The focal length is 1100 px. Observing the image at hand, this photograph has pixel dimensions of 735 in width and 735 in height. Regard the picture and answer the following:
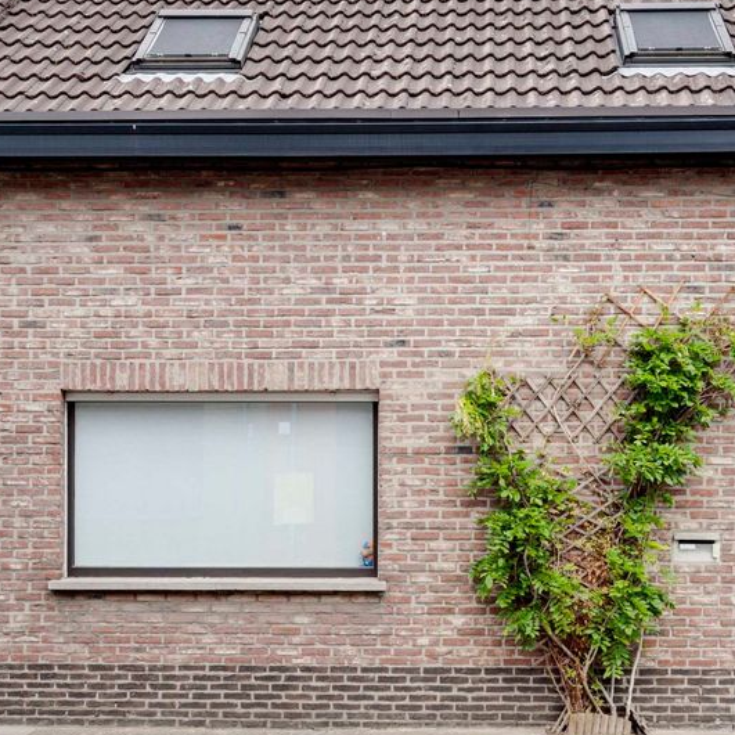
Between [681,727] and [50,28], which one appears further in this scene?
[50,28]

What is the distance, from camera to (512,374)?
24.3 feet

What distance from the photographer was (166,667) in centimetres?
766

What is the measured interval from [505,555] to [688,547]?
1251 millimetres

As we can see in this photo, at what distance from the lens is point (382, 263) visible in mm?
7509

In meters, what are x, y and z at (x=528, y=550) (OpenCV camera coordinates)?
(1.05, 1.19, 7.16)

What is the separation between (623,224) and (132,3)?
471 cm

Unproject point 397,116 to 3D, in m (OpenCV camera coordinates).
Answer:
(0.20, -1.66, 7.21)

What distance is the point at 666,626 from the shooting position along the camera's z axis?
7329mm

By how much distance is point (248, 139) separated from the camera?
7381mm

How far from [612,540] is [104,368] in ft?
11.9

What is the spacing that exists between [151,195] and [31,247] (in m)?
0.90

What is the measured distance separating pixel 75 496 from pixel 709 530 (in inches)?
173

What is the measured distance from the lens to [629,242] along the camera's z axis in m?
7.35

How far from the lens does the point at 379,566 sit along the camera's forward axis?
7.50 meters

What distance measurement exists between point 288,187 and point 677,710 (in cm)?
442

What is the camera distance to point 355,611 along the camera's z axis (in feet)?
24.7

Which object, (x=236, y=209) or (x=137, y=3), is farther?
(x=137, y=3)

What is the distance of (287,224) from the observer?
7584 mm

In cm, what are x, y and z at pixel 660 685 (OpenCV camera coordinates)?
(198, 215, 735)

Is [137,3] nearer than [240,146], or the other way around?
[240,146]
